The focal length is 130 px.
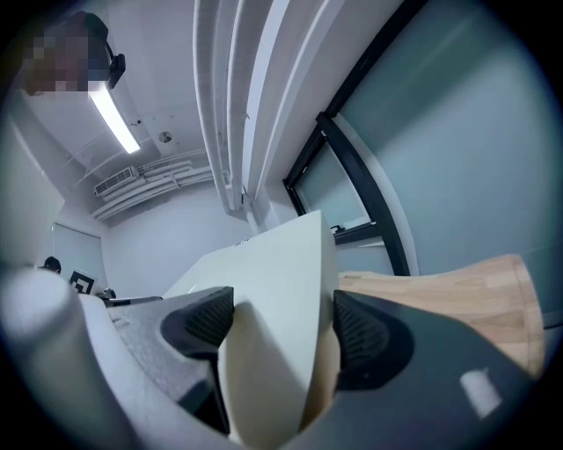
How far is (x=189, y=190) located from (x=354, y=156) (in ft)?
9.415

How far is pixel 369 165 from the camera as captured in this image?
739 mm

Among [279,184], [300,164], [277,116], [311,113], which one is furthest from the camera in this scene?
[279,184]

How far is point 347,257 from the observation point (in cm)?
121.1

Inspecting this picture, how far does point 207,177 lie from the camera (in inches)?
88.60

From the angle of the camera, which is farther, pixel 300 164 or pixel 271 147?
pixel 300 164

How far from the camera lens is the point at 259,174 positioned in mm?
1719

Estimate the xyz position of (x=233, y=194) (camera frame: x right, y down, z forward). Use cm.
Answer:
(-73.9, -46.2, 194.5)

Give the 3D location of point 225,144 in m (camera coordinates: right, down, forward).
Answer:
(-1.040, -1.489, 2.142)

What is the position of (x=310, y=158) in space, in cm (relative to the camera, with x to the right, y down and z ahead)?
(25.9, -60.6, 113.0)

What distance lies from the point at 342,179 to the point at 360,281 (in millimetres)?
775

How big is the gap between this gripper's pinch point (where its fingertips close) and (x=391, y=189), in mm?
921

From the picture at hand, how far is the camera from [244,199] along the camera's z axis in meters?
2.120

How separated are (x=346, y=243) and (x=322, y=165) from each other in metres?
0.728

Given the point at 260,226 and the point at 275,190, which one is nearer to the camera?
the point at 275,190

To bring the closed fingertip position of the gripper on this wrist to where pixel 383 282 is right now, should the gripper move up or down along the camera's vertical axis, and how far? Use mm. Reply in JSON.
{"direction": "down", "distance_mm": 183}

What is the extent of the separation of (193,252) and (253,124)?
2.245 meters

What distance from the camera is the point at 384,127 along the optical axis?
548mm

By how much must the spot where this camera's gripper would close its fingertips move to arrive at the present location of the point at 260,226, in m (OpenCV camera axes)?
(-0.354, -0.026, 2.165)

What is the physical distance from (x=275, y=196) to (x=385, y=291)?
1.437 meters

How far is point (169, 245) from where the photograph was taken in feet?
6.578

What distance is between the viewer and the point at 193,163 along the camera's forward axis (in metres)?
2.115

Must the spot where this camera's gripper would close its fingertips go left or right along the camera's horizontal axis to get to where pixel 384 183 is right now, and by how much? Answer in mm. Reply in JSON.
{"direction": "right", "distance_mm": 650}

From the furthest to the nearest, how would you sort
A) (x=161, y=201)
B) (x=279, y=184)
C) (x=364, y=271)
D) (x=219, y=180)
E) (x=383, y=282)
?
(x=161, y=201) > (x=279, y=184) > (x=219, y=180) > (x=364, y=271) > (x=383, y=282)

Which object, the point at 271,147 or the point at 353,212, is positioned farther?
the point at 271,147

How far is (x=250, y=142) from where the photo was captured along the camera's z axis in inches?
48.42

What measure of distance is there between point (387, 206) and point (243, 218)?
2.324 m
